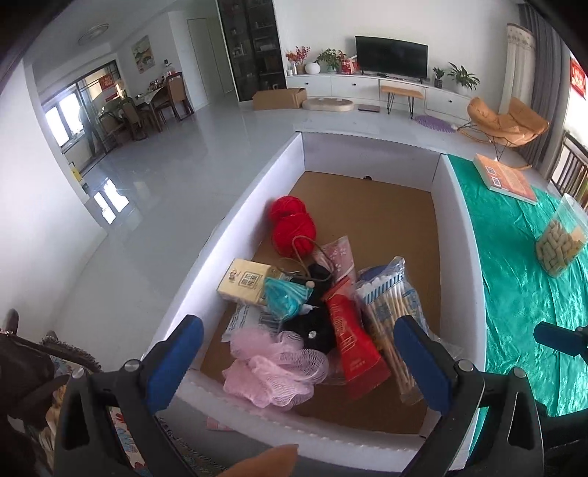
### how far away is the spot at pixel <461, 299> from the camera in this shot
22.7 cm

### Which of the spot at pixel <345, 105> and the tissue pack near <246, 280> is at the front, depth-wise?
the tissue pack near <246, 280>

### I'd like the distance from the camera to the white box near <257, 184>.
35.2 cm

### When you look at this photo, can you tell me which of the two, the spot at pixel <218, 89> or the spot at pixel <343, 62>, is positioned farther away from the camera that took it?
the spot at pixel <218, 89>

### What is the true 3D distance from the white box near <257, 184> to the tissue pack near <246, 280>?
15.9 cm

